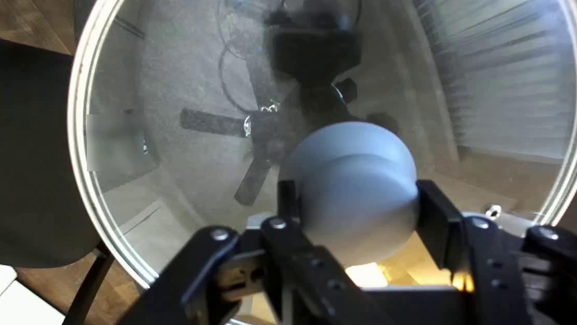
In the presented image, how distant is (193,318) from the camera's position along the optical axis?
0.088m

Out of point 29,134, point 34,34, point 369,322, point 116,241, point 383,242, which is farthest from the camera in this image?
point 34,34

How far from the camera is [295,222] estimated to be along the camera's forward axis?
12.8cm

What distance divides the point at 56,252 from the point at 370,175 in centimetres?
76.8

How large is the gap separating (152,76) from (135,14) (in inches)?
1.21

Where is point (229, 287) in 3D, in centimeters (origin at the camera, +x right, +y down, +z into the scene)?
(-1.8, 3.8, 11.5)

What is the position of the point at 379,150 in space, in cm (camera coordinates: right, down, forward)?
(3.8, -0.5, 16.0)

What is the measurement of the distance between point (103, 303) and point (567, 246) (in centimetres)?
177.3

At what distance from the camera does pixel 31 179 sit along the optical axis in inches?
25.30

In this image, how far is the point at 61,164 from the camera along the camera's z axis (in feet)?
2.077

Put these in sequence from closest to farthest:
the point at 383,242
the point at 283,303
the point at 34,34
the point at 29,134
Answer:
the point at 283,303
the point at 383,242
the point at 29,134
the point at 34,34

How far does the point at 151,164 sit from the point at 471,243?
0.172 meters

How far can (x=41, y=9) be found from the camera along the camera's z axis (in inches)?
40.45

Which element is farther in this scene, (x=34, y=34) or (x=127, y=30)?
(x=34, y=34)

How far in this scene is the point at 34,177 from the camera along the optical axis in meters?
0.641

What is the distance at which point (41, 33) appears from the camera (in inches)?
41.76

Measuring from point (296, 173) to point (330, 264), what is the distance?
0.073 meters

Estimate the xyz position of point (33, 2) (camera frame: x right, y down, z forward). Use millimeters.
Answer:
(-680, -427, 1019)

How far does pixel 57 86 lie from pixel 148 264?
466 mm

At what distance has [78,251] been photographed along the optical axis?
2.399 ft

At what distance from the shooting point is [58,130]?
1.982ft

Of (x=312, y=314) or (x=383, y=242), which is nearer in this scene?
(x=312, y=314)
